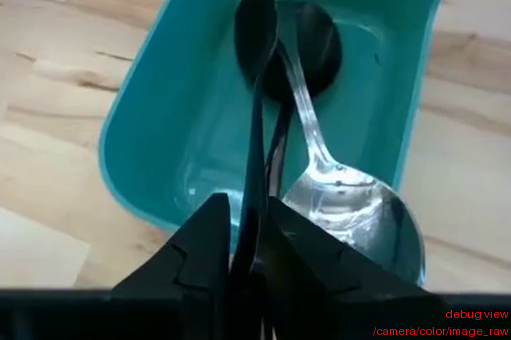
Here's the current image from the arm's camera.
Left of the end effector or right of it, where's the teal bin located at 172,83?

left

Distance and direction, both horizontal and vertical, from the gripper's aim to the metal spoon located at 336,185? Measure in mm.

right by 27 mm, up by 4 mm

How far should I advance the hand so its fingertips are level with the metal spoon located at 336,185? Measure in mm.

~9 mm

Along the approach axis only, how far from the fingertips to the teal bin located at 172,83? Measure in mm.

~72 mm

